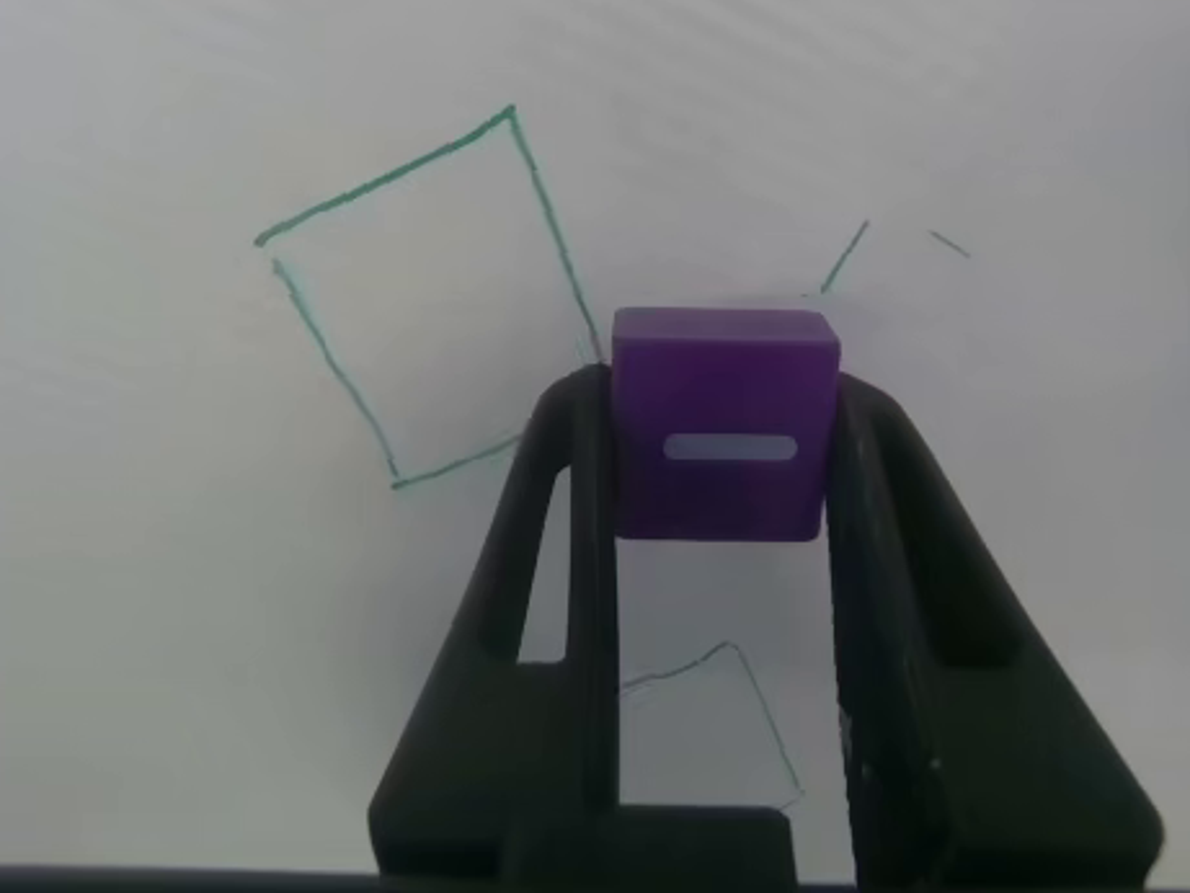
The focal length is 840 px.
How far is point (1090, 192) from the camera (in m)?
0.143
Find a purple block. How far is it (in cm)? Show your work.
Location: (721, 372)
Edge pixels: (723, 537), (727, 310)
Size in the image = sqrt((727 - 723)^2 + (537 - 310)^2) = 227 px
Physical size ≈ 3.1 cm
Distance = focal length * physical size / size in the image = 840 * 3.1 / 227 = 11.5 cm
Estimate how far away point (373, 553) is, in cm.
15.8
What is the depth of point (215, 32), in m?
0.120
